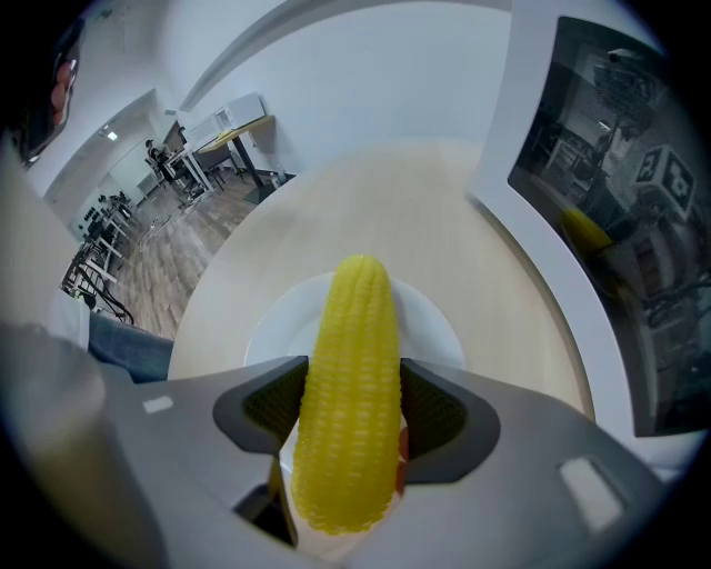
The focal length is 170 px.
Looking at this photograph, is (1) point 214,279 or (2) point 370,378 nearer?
(2) point 370,378

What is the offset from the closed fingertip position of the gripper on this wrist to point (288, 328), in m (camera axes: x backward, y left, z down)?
(-0.022, 0.048, -0.011)

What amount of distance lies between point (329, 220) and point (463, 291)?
0.531ft

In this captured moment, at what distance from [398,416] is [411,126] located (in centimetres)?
114.9

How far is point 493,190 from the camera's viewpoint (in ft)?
0.451

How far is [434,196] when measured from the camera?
0.668 ft

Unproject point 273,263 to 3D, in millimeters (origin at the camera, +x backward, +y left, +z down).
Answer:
(-168, 87, -15)

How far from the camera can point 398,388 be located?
7.5 cm

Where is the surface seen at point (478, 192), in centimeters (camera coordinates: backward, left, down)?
(-15.9, -14.5, -10.0)

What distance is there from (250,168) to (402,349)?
6.769 feet

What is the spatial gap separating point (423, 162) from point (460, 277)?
24.2cm

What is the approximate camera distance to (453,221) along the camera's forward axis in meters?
0.177

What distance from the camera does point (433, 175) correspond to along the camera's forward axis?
234 millimetres

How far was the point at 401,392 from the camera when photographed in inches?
3.00

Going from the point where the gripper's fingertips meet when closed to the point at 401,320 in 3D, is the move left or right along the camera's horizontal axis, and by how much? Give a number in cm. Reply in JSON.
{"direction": "right", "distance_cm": 4.1}

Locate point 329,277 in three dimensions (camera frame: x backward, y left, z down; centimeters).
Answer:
(-14.4, 2.3, 0.0)

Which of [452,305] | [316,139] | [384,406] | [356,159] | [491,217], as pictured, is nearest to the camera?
[384,406]

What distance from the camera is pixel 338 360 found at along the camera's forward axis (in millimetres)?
79

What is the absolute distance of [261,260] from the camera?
0.565 feet

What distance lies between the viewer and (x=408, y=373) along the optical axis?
0.074 meters

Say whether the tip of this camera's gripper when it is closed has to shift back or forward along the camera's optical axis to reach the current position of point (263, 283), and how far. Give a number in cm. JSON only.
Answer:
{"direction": "forward", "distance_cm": 5.1}

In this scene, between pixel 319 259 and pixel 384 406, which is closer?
pixel 384 406

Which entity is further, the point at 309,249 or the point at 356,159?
the point at 356,159

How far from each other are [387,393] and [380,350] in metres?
0.022

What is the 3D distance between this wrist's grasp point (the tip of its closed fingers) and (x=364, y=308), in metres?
0.039

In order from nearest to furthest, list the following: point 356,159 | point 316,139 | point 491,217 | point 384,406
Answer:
point 384,406, point 491,217, point 356,159, point 316,139

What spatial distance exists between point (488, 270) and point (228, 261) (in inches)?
11.46
